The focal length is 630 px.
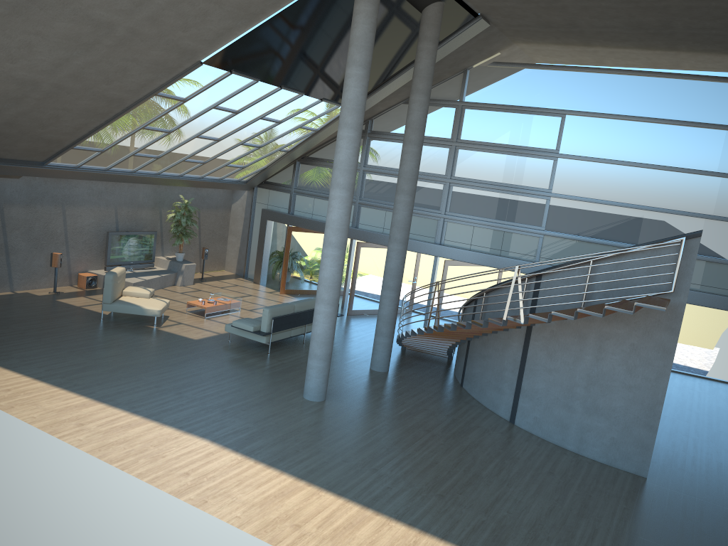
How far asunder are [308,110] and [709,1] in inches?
323

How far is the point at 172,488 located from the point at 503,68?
465 inches

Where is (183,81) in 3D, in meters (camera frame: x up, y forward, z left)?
(3.45, 11.34, 3.24)

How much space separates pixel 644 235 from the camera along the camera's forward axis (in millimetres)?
13849

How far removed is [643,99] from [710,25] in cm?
262

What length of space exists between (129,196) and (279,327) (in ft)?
22.5

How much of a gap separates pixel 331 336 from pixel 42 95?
246 inches

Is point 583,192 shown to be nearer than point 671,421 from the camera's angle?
No

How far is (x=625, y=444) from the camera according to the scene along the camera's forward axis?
9242 mm

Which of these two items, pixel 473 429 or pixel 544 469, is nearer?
pixel 544 469

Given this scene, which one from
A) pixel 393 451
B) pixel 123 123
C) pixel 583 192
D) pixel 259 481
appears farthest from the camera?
pixel 583 192

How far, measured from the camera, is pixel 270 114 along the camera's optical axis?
1410 cm

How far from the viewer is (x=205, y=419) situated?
29.6 ft

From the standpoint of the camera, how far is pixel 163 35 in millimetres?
9755

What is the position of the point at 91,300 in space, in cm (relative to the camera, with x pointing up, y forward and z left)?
(-63, 1457, 630)

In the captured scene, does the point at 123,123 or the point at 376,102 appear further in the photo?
the point at 376,102

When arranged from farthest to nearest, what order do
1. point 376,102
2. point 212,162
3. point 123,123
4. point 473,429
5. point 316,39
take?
point 212,162
point 376,102
point 123,123
point 316,39
point 473,429

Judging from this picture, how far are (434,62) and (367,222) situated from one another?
602 centimetres

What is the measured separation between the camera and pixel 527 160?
14641 mm

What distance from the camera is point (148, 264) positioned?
17.2 metres

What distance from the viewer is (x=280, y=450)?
8.38m

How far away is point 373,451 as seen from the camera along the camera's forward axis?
344 inches

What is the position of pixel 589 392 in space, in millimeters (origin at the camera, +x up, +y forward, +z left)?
(-1798, 9519, -3397)
